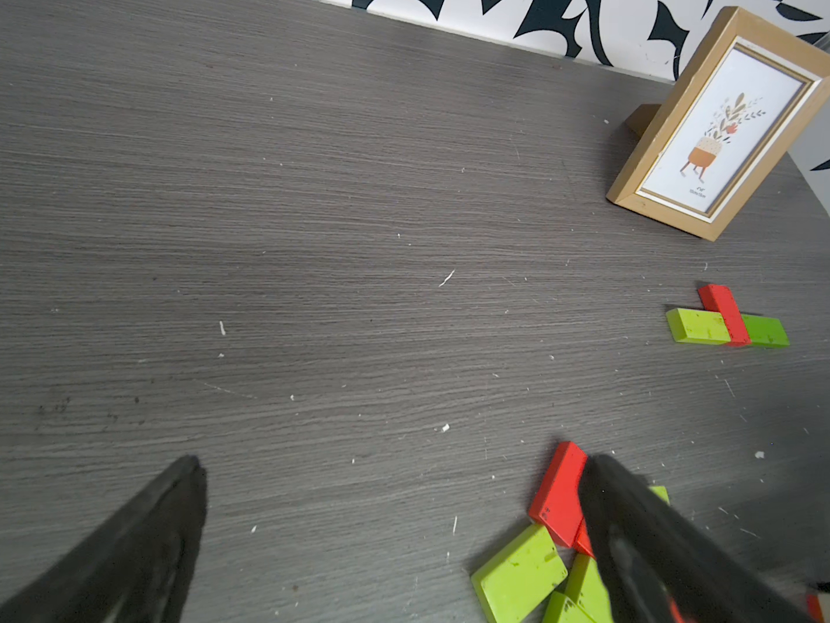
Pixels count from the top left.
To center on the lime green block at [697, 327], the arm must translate right.
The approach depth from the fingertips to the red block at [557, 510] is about 10.8 cm.
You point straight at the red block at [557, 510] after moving 12.0 cm right and 18.3 cm down.
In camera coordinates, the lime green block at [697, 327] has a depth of 39.2 cm.
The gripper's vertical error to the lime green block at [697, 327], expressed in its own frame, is 14.6 cm down.
